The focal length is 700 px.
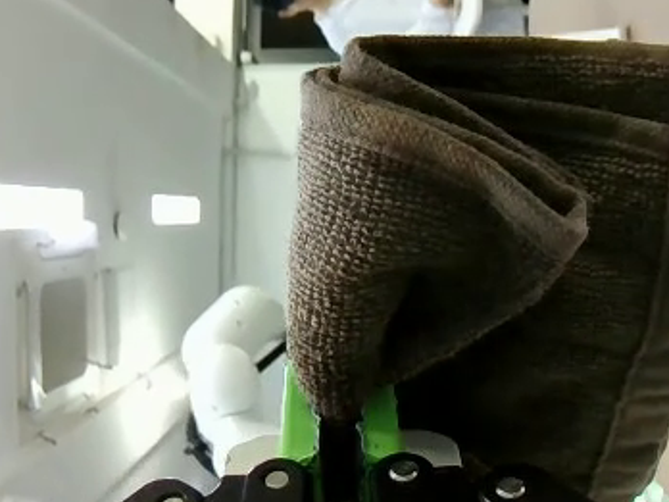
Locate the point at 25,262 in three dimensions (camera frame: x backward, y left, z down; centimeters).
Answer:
(-282.2, 132.1, 6.9)

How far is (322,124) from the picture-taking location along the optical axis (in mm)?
120

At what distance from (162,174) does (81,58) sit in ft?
3.976

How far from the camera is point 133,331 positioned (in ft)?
12.952

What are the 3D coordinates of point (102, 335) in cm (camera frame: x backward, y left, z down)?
(-355.6, 121.4, 46.1)

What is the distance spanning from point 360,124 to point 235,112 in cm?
580.3

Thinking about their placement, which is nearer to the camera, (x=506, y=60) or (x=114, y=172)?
(x=506, y=60)

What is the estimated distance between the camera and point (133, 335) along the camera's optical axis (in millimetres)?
3949

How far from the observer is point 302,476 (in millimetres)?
104

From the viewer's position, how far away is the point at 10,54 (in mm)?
2651

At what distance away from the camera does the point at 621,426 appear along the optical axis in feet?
0.451

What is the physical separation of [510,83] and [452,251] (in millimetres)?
37

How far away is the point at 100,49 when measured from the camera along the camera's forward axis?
3.497 metres

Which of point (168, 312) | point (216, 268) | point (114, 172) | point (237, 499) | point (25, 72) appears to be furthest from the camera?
point (216, 268)

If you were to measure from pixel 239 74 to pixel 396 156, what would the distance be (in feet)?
19.169

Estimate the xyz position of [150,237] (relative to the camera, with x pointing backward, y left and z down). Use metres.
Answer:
(-4.221, 1.126, -0.072)

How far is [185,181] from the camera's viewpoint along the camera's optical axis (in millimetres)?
4825

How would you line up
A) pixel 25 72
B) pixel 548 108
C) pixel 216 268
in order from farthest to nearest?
pixel 216 268 → pixel 25 72 → pixel 548 108

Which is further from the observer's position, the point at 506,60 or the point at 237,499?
the point at 506,60

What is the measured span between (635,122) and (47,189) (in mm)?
3205

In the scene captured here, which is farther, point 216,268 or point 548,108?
point 216,268

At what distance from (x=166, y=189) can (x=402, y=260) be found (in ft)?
14.709

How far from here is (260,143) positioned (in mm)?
5752
